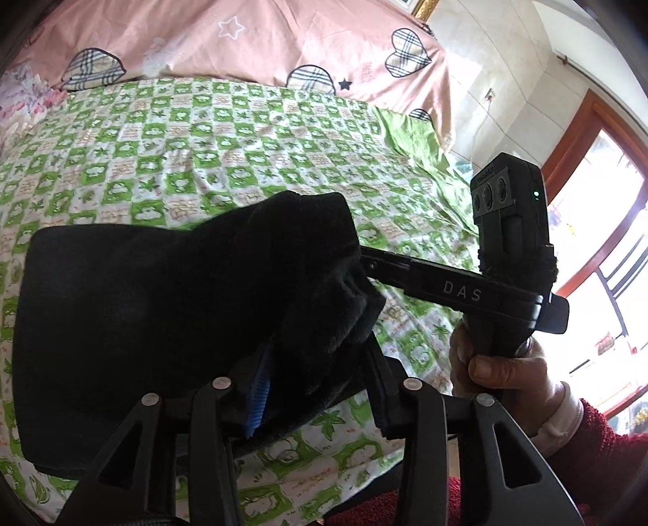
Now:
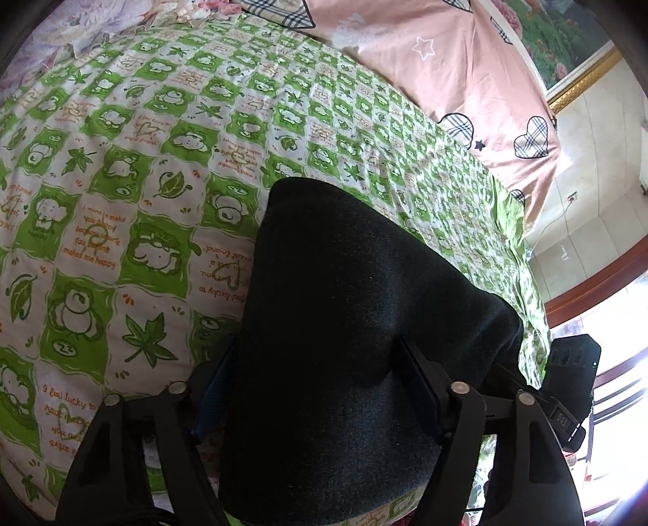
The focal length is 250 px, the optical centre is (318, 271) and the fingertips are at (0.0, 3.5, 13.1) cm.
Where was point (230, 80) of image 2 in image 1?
[52, 170]
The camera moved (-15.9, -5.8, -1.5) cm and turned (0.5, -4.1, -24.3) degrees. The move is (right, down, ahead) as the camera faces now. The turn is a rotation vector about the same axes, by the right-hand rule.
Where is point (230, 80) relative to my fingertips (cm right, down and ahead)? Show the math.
In image 1: (52, 170)
Lens distortion: too large to triangulate
Depth ~ 19.7 cm
Right of the camera ~ -9.5 cm
Down from the camera ~ -20.5 cm
Offset = (right, down, depth) - fingertips = (-9.5, -20.5, 19.7) - (0.0, 3.5, 13.1) = (-9.5, -24.0, 6.6) cm
Is that point where the fingertips would close? no
